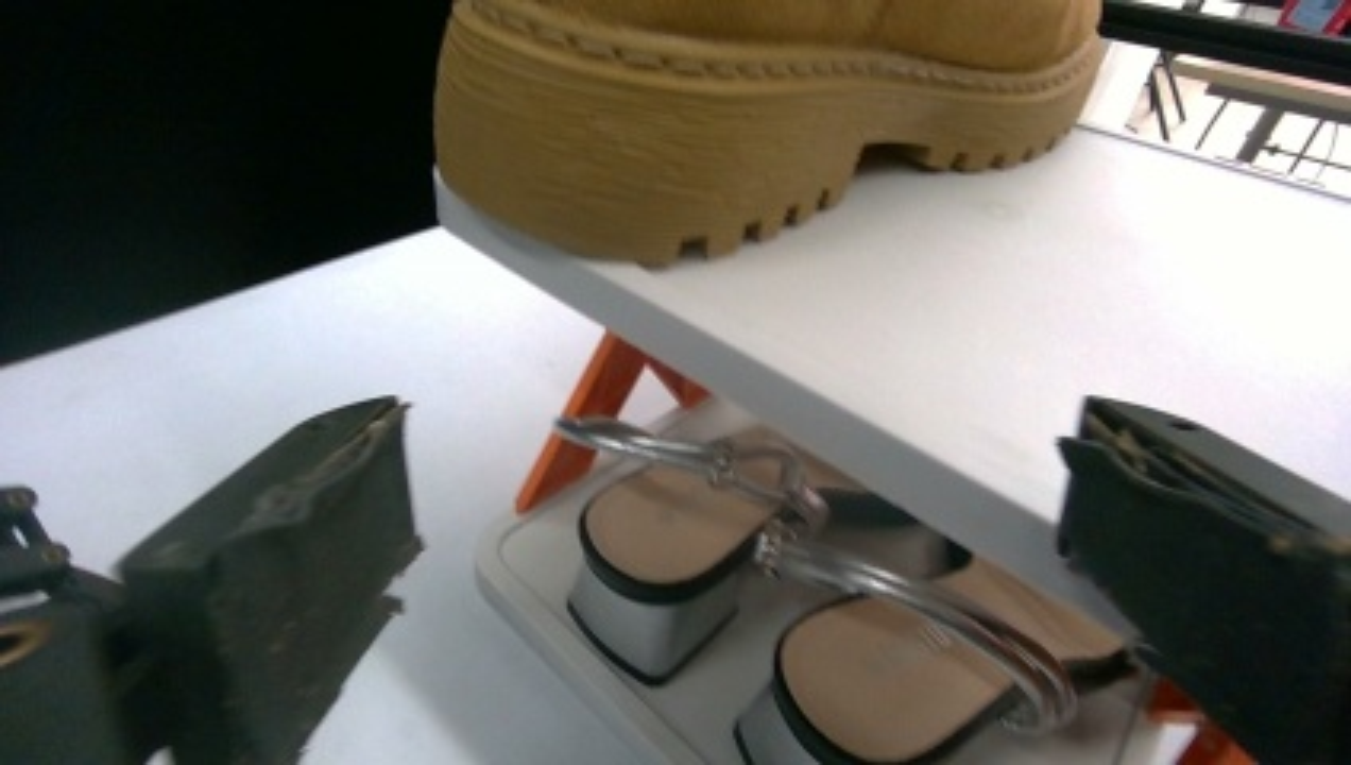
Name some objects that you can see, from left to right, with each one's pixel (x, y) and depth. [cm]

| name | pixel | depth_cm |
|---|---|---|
| tan boot | [651, 132] | 13.7 |
| silver strappy sandal | [667, 543] | 23.5 |
| white shoe rack | [931, 339] | 14.4 |

